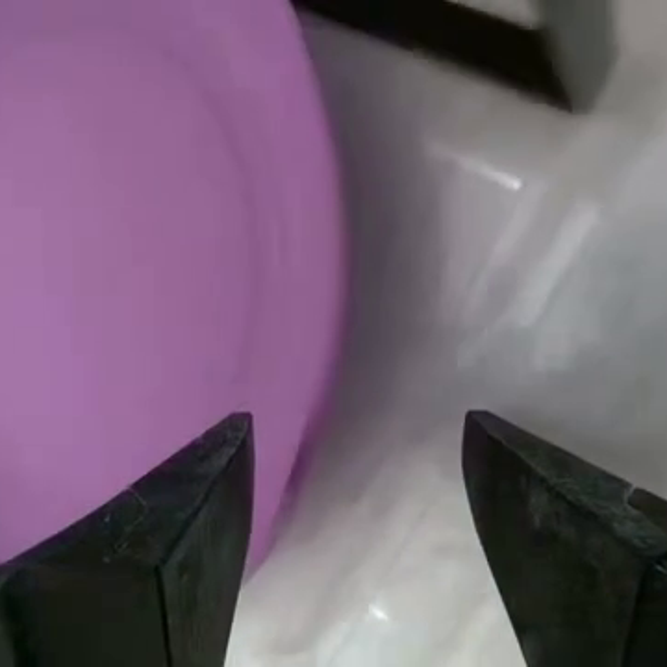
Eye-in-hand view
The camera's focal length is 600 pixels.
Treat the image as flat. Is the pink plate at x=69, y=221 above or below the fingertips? Above
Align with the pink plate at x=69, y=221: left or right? Left
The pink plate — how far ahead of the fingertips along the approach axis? Approximately 73 millimeters
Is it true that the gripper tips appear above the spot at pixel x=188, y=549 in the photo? Yes
